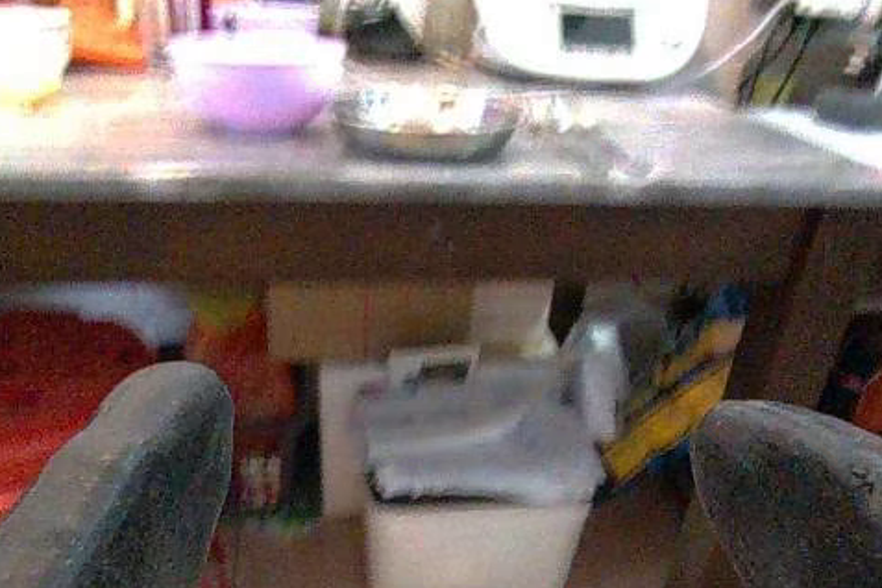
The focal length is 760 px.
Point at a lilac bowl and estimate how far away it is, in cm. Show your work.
Position in the image: (241, 100)
Opposite edges: (176, 83), (339, 83)
Size in pixels = 339 − 176 = 163 px
True size ≈ 12.9 cm
Depth = focal length × true size / size in pixels = 760 × 12.9 / 163 = 60.1 cm
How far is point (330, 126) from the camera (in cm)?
64.4
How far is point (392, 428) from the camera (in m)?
1.062
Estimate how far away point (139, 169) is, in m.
0.537
